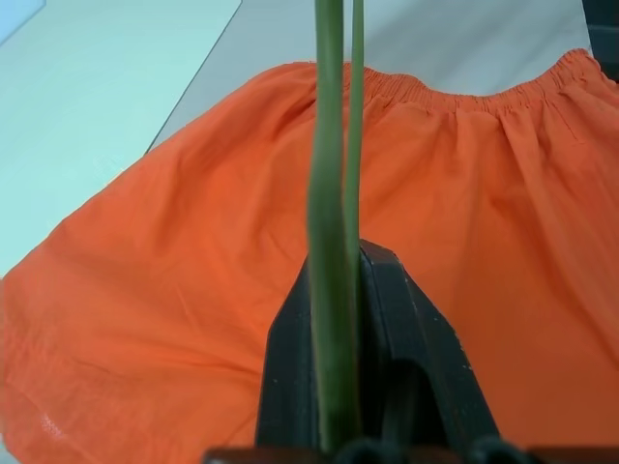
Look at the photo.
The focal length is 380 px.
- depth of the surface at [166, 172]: 32 cm
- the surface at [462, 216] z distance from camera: 26 cm
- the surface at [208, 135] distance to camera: 32 cm
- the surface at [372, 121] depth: 31 cm
